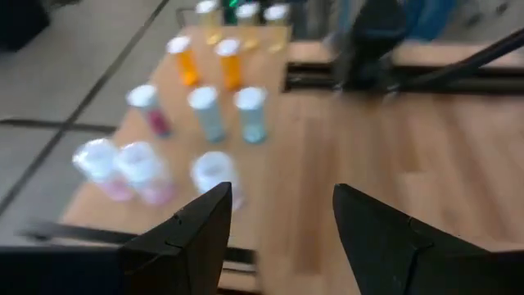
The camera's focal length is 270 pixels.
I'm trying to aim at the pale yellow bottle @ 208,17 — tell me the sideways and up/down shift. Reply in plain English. 9.5 cm to the left and 10.7 cm up to line up with the pale yellow bottle @ 208,17.
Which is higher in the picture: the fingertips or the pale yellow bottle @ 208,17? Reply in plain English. In the picture, the pale yellow bottle @ 208,17 appears higher than the fingertips.
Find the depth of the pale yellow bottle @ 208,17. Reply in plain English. I'd say 39.8 cm.
